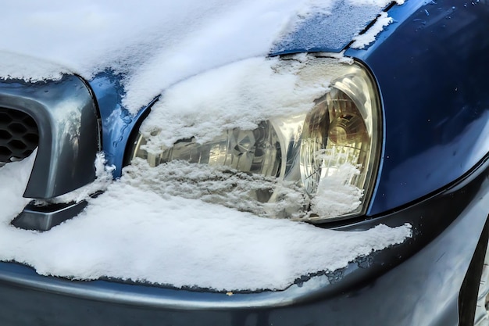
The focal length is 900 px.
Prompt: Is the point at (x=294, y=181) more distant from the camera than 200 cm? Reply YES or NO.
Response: NO

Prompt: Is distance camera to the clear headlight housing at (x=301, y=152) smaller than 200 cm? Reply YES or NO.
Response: YES

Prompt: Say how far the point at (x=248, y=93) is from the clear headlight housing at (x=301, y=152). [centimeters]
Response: 13.7 cm

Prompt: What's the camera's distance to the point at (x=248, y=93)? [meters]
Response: 1.571 m

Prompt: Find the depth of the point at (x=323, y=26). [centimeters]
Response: 162.9 cm

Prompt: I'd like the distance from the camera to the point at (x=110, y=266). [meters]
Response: 1.460 m

